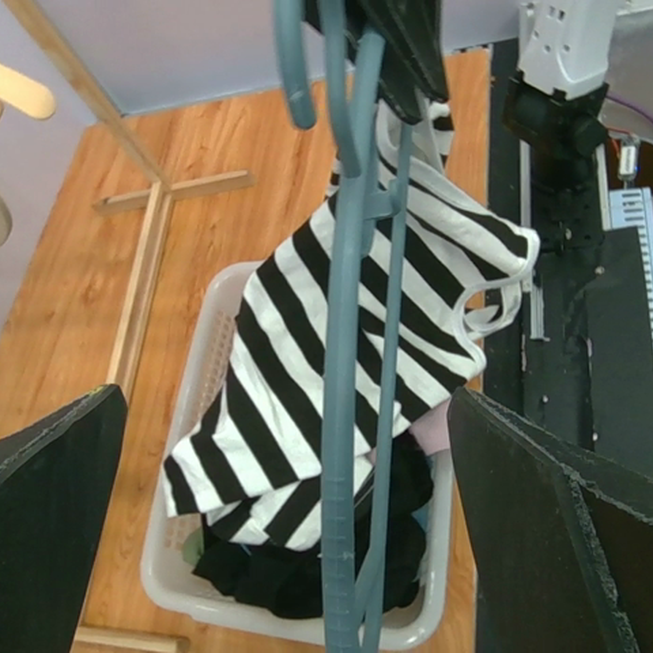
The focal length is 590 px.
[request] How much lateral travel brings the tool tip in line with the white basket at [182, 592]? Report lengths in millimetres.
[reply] left 92 mm
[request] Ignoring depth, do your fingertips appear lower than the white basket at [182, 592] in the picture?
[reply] no
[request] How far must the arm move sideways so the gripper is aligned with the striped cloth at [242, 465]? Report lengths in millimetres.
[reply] left 34 mm
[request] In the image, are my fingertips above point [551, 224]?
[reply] no
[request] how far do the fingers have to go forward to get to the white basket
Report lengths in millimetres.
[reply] approx. 67 mm
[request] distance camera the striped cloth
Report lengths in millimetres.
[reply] approx. 419 mm
